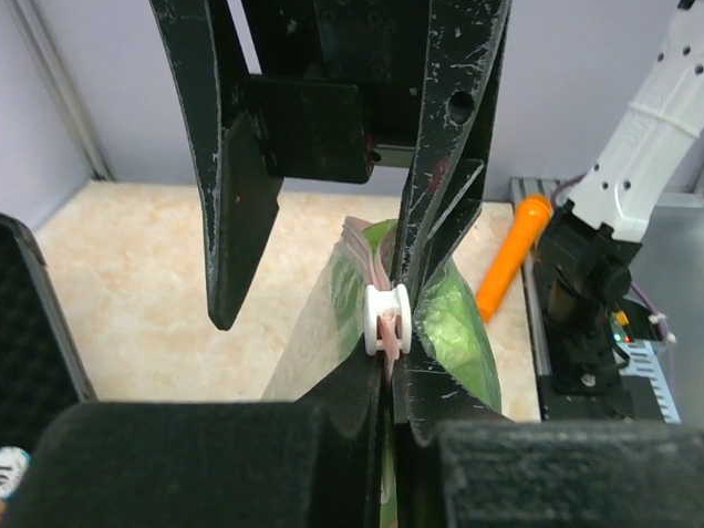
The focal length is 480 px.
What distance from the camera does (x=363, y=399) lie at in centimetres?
8.4

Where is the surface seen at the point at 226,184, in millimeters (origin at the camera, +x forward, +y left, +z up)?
(161, 41, 26)

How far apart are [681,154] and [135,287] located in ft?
2.057

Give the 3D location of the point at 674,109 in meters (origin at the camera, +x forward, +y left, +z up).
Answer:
(0.367, -0.264, 0.127)

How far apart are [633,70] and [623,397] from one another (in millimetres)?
466

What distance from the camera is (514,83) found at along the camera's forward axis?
0.681 m

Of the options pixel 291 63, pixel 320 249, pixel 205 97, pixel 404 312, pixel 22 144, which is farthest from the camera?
pixel 22 144

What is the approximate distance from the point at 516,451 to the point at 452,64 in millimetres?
124

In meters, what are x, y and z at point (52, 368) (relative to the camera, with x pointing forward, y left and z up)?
(0.438, 0.261, -0.091)

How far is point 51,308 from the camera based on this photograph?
43.8 centimetres

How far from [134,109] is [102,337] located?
42.8 centimetres

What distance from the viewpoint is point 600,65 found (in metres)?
0.644

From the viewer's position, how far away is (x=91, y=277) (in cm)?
65.8

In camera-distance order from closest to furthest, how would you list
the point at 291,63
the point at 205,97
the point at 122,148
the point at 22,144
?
the point at 205,97
the point at 291,63
the point at 22,144
the point at 122,148

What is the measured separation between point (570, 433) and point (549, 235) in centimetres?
46.9

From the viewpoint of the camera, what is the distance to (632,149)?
1.291 ft

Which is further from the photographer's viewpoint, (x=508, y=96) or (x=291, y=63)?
(x=508, y=96)

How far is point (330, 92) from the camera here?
6.71 inches

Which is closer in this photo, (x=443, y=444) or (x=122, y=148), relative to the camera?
(x=443, y=444)

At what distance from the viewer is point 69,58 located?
77.7cm

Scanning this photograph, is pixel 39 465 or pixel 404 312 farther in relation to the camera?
pixel 404 312

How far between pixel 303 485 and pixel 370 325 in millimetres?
78

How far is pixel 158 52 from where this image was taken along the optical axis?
0.748 meters
